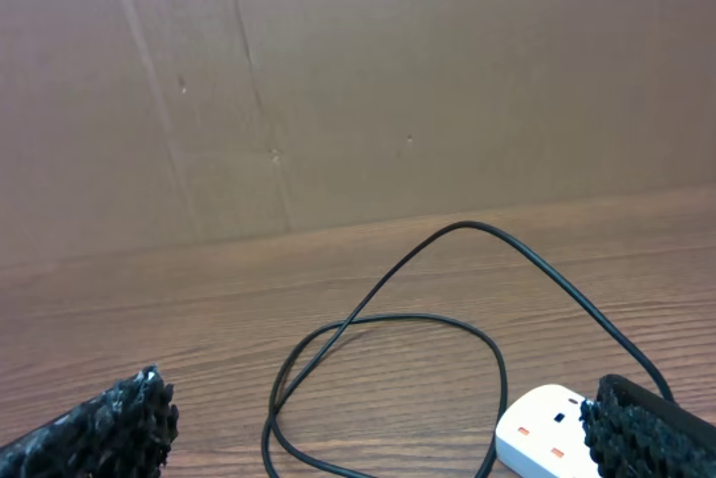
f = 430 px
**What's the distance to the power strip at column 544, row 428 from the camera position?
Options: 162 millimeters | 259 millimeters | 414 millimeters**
259 millimeters

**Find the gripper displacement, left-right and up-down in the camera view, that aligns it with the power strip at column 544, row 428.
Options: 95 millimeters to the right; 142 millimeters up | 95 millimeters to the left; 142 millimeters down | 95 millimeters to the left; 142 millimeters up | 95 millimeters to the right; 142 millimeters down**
95 millimeters to the right; 142 millimeters down

